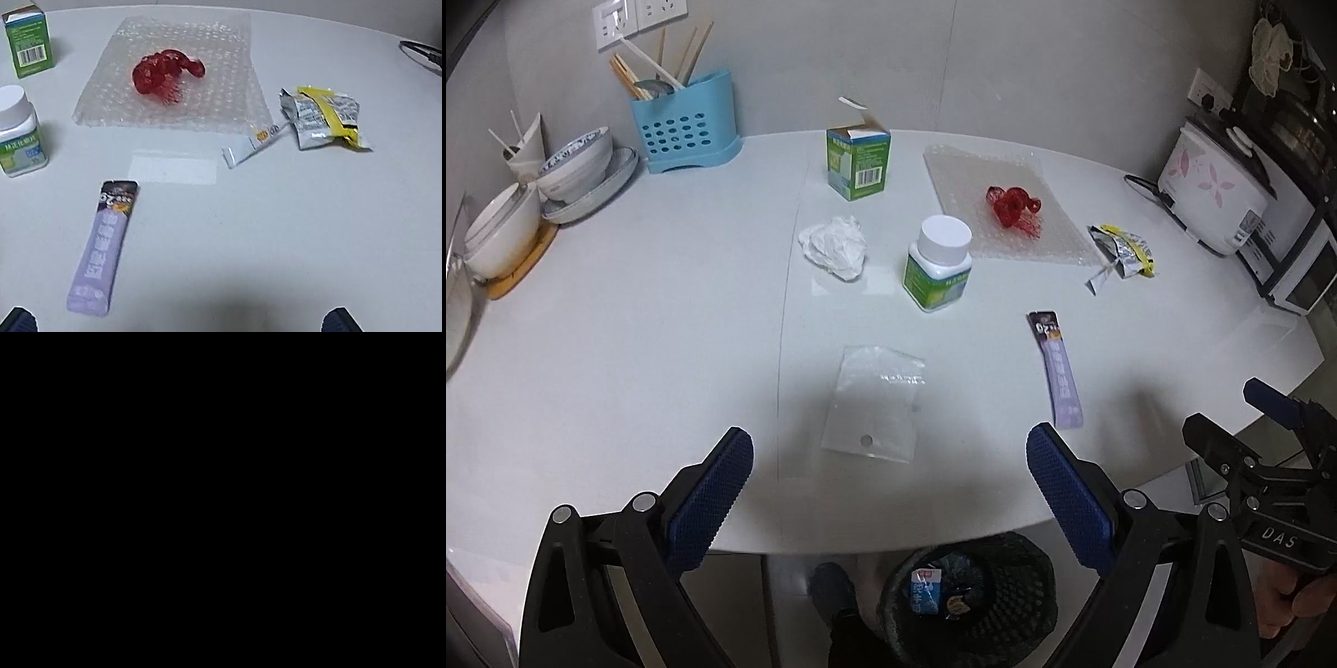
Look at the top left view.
[request] Would you say the sachet located at [104, 246] is wider than 1.4 centimeters?
[reply] Yes
[request] What's the depth to the sachet located at [104, 246] in cm? A rough figure will do.
[reply] 24
[request] If I drew a straight line from the sachet located at [104, 246] to the wrapper located at [323, 117], how long would it be in cm? A rough figure will do.
[reply] 21
